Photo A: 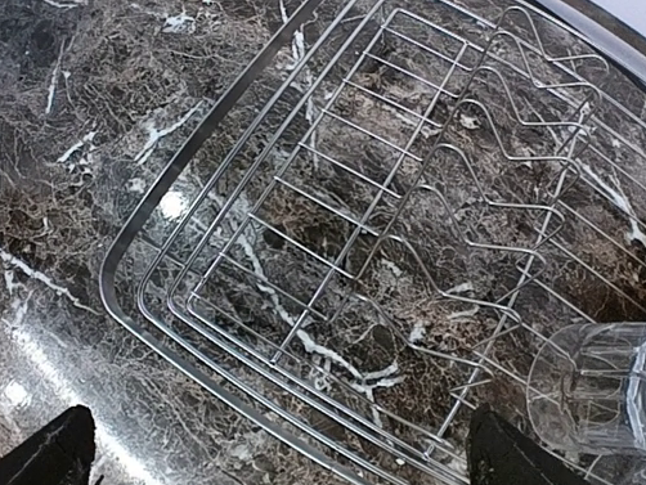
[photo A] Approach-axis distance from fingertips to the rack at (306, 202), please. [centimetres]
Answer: Roughly 21.6 cm ahead of the tips.
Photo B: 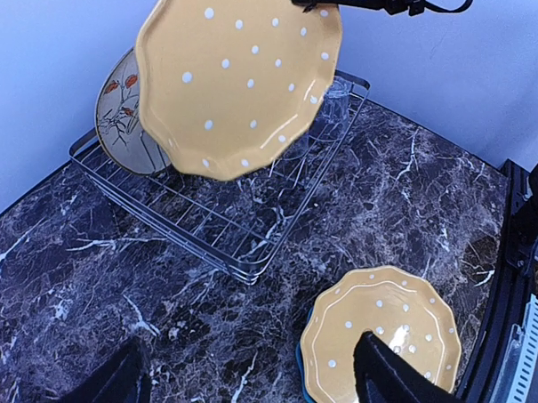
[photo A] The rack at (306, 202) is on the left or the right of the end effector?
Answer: Right, I think.
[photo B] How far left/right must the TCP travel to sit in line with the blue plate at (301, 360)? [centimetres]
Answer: 5.4 cm to the right to line up with the blue plate at (301, 360).
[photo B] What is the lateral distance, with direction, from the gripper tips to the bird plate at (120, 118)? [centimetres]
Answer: About 17.7 cm to the left.
